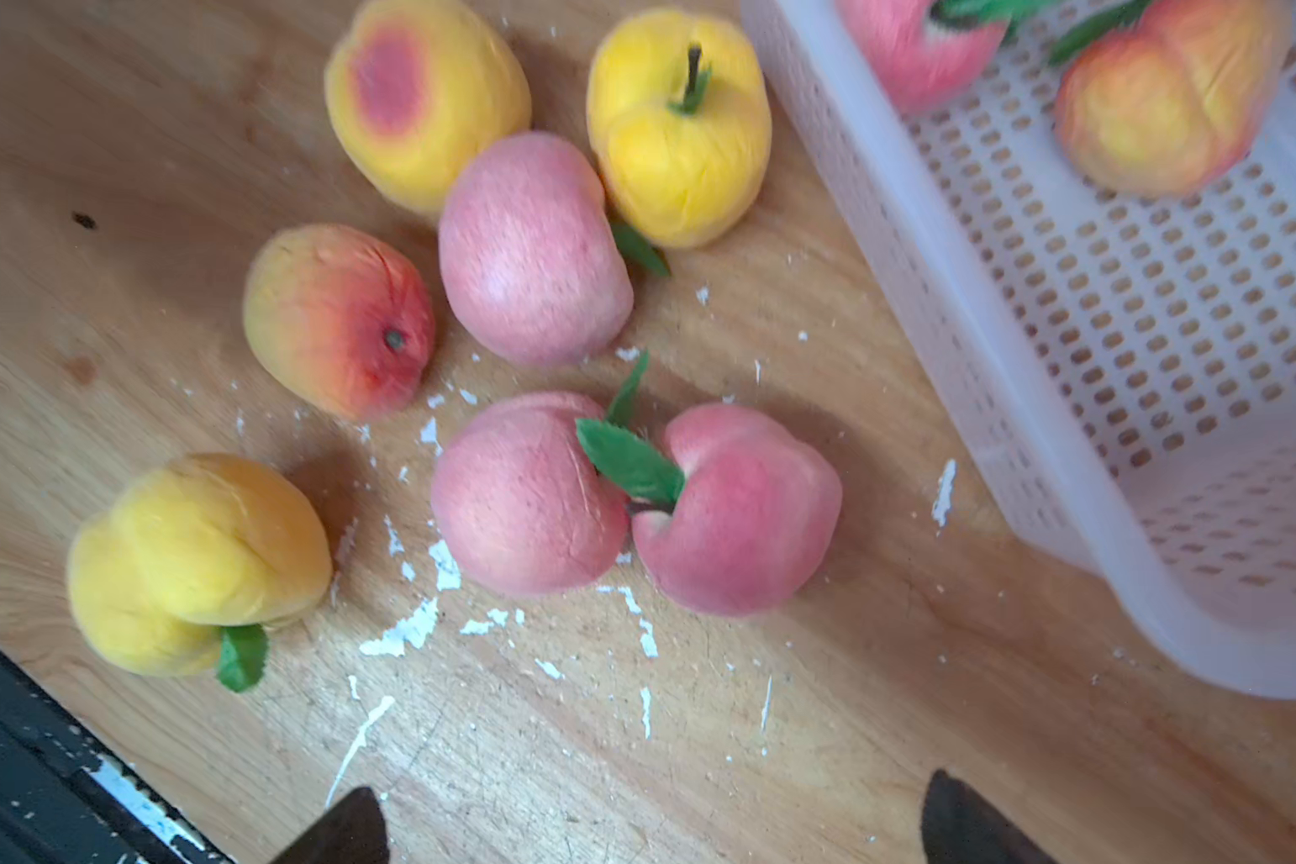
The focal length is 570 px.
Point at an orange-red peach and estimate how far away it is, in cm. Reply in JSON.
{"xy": [334, 306], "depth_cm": 21.0}
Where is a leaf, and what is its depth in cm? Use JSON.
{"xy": [244, 645], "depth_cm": 20.7}
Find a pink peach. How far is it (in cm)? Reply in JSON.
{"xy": [530, 516], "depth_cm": 18.8}
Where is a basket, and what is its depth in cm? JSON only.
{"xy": [1203, 369], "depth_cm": 24.7}
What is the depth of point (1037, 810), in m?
0.23
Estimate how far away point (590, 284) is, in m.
0.21
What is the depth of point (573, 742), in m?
0.24
